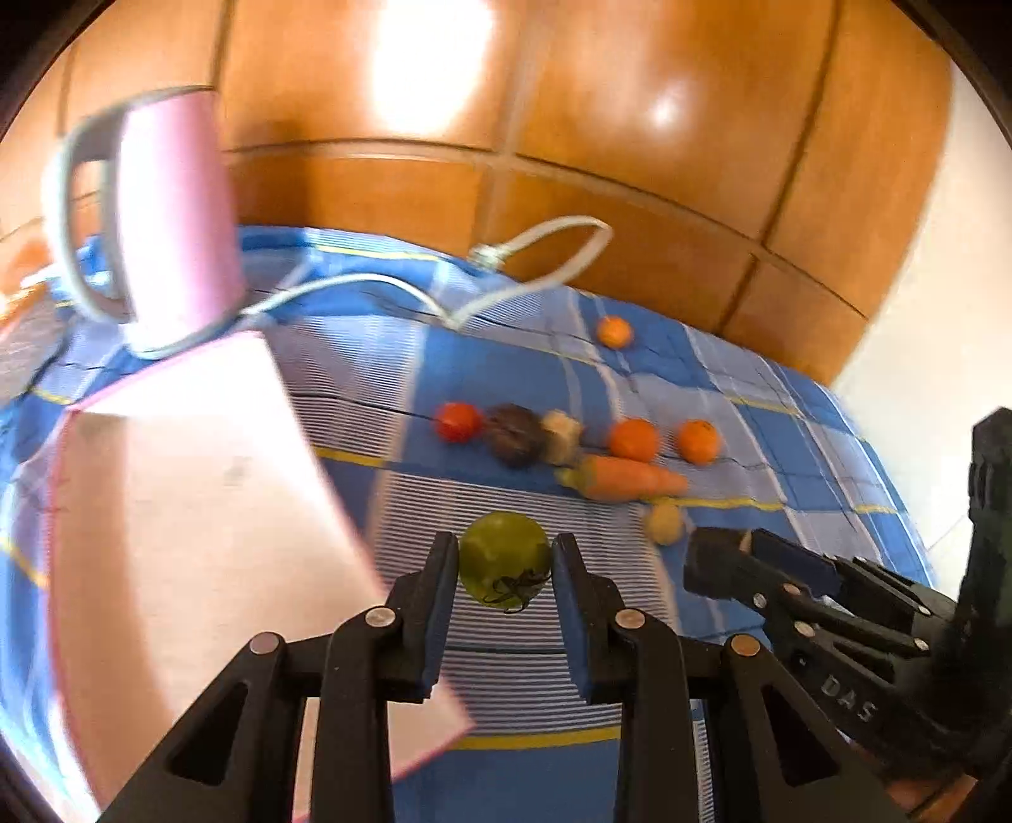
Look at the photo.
1. Seen from the reverse side of a transparent slide of this photo, which side of the pink kettle is the green fruit at 504,549 on: right or left?
left
2. A list of the two items meant to run from right to left was accidentally written left to right. Which item heads that mistaken list, the green fruit at 504,549 or the pink kettle?
the pink kettle
3. If a fog effect that thickens with distance were added to this image, which of the pink kettle or the green fruit at 504,549 would look more washed out?
the pink kettle
